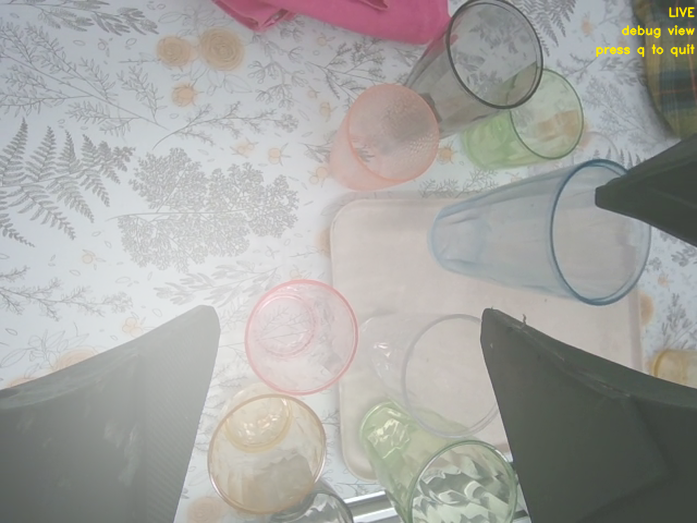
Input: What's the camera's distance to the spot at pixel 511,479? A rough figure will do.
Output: Roughly 12 in from the viewpoint.
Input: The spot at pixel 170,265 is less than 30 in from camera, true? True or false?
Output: true
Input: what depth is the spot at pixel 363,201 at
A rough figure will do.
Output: I'd say 16 in.
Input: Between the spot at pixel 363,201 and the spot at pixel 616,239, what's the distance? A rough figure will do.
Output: Around 9 in, point to point.
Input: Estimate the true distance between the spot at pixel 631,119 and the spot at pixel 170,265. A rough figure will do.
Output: They're about 22 in apart.
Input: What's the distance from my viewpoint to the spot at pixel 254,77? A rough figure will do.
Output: Depth: 16 in.
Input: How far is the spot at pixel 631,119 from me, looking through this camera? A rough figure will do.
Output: That's 21 in.
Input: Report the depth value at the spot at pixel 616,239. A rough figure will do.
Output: That's 10 in.
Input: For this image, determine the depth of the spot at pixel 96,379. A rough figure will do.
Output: Roughly 3 in.
